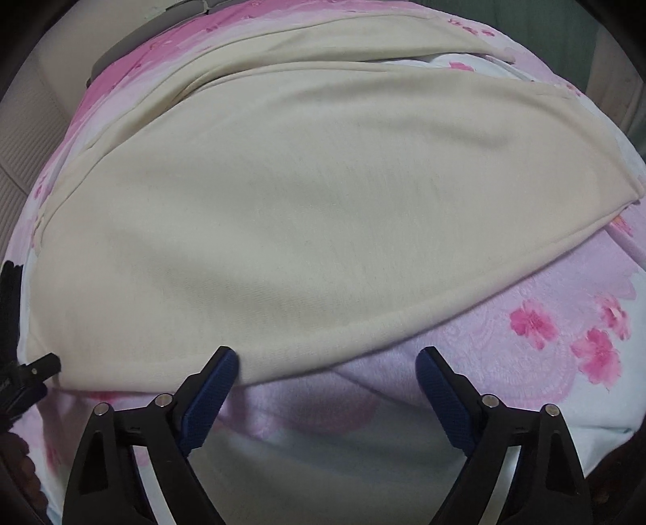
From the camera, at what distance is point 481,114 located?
138 millimetres

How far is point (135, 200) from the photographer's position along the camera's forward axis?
13.4 centimetres

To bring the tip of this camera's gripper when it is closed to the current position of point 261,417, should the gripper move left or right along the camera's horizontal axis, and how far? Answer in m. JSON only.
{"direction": "left", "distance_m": 0.033}

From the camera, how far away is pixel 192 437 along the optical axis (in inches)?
2.32

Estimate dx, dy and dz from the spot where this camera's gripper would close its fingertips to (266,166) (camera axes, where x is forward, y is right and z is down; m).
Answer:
(0.001, -0.036, -0.100)

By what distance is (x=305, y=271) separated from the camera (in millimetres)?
119

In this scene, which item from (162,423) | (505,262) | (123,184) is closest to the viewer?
(162,423)

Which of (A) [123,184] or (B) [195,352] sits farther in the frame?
(A) [123,184]

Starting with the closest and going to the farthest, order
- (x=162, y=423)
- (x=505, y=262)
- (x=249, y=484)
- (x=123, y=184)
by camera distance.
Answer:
(x=162, y=423) → (x=249, y=484) → (x=505, y=262) → (x=123, y=184)

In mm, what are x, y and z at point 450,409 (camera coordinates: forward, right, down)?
(72, 44, 47)

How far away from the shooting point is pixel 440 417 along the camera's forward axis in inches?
3.07

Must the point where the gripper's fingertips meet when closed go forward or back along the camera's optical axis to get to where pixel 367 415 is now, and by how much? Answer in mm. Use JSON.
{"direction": "back", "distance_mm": 24}

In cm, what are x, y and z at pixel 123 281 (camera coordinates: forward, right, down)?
(12.3, -13.3, 0.3)

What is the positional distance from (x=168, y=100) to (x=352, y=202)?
0.210 m

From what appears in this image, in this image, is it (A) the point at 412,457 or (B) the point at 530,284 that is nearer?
(A) the point at 412,457

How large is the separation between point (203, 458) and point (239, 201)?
5.66 inches

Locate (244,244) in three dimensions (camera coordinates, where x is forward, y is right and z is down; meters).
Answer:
(0.124, -0.043, -0.017)

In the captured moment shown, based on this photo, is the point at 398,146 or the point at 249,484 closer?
the point at 249,484

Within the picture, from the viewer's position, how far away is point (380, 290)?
0.116 meters

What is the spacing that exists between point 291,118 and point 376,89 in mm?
69

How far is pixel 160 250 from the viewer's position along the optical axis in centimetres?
12.6

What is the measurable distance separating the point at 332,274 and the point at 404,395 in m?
0.069

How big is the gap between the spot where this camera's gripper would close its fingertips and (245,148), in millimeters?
127

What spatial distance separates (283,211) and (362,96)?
104mm

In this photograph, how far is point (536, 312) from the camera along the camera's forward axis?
108 mm

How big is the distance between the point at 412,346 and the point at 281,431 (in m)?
0.077

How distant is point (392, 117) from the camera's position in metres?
0.134
